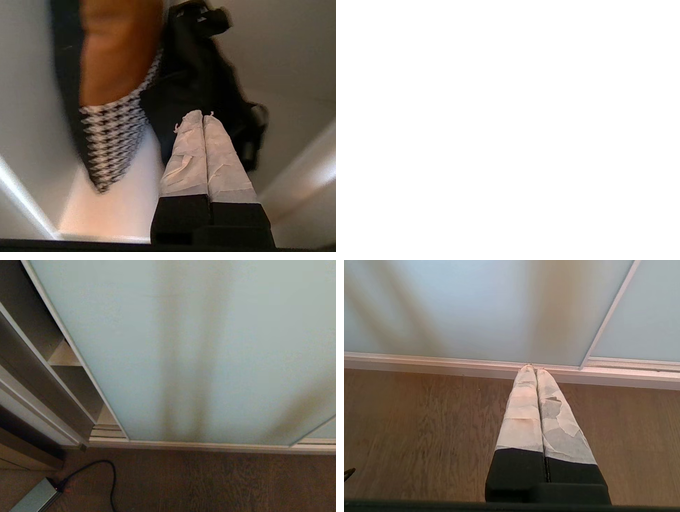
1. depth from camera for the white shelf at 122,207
~17.2 in
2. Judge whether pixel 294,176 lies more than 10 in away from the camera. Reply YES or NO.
YES
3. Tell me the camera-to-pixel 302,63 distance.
~25.4 in
